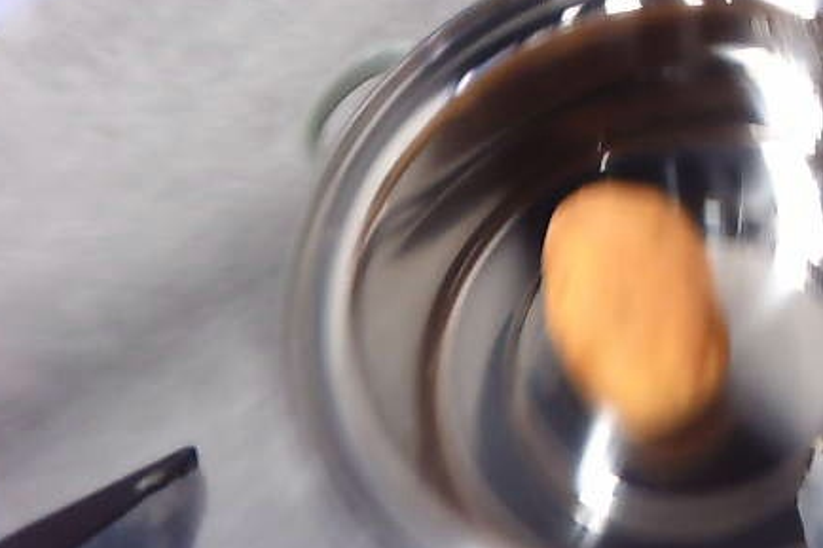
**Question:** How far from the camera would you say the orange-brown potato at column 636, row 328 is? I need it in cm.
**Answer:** 27.3 centimetres.

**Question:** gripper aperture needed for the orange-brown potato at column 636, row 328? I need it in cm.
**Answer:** 5.6 centimetres.

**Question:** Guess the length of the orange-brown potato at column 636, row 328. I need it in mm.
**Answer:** 93 millimetres.

